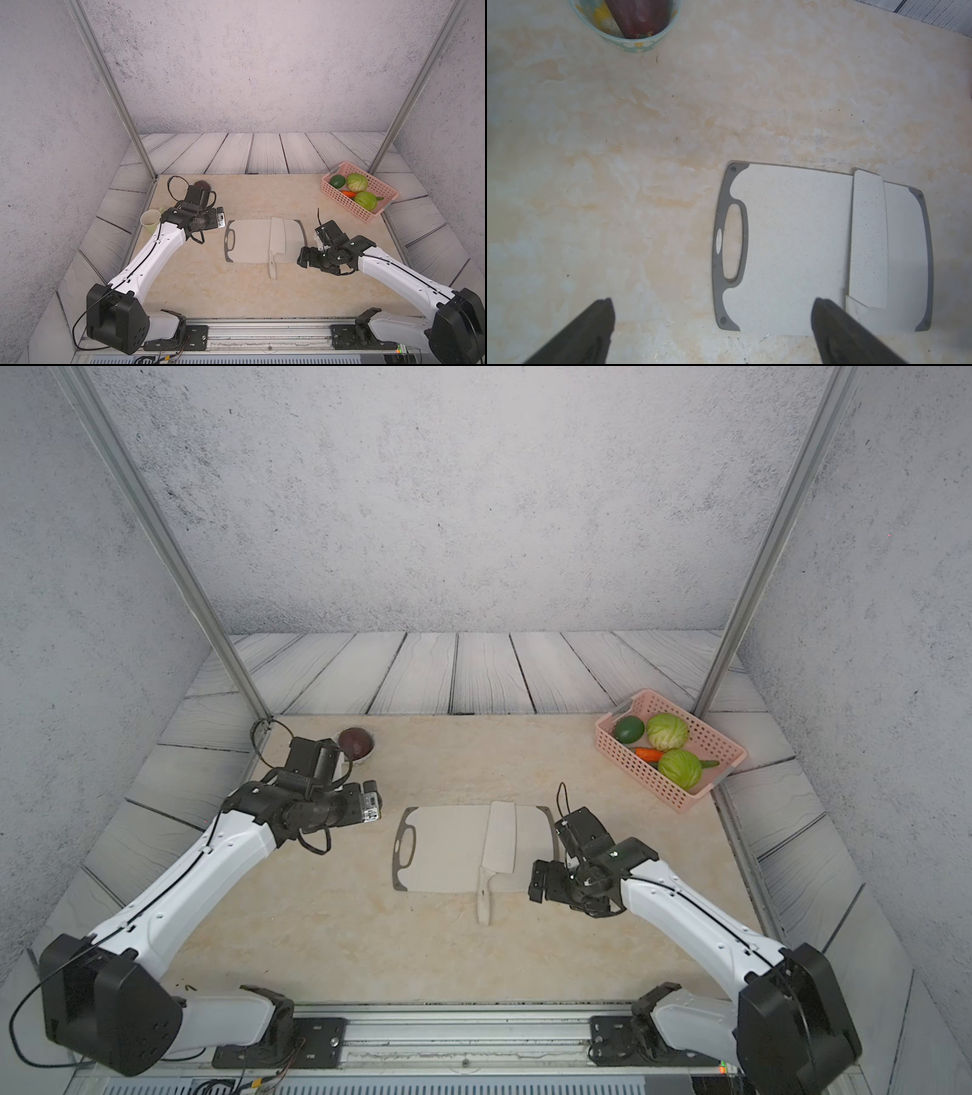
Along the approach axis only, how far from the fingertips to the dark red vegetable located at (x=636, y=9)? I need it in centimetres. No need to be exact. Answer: Projected onto the approach axis, the distance from the fingertips to the dark red vegetable located at (x=636, y=9) comes to 21 cm.
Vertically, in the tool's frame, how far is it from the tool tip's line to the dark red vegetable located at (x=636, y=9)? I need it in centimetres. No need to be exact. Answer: Viewed through the wrist-mounted camera, the dark red vegetable located at (x=636, y=9) is displaced vertically from the gripper's boresight by 14 cm up.
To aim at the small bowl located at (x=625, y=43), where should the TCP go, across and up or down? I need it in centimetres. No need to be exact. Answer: For a straight-on approach to the small bowl located at (x=625, y=43), shift the end effector 9 cm left and 11 cm up.
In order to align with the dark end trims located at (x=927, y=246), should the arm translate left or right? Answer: To line up with the dark end trims located at (x=927, y=246), the gripper must shift right.
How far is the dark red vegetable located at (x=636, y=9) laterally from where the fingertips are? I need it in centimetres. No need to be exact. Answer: Compared with the fingertips, the dark red vegetable located at (x=636, y=9) sits off to the side by 7 cm left.
